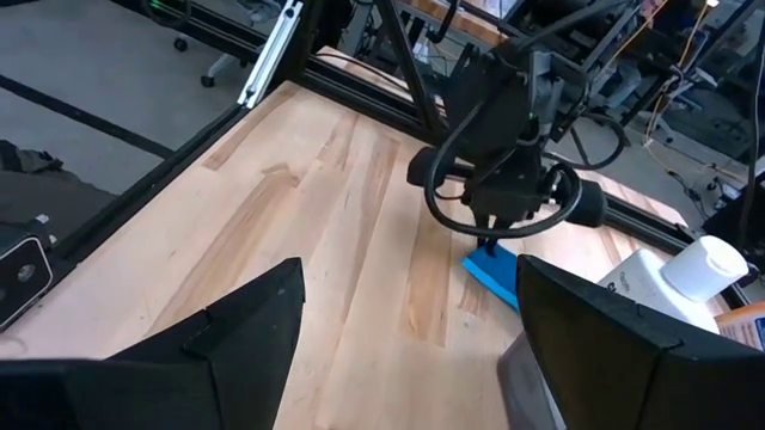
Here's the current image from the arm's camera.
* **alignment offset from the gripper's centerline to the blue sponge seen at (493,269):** 4.2 in right, 5.6 in down.
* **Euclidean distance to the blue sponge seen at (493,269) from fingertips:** 12.6 in.
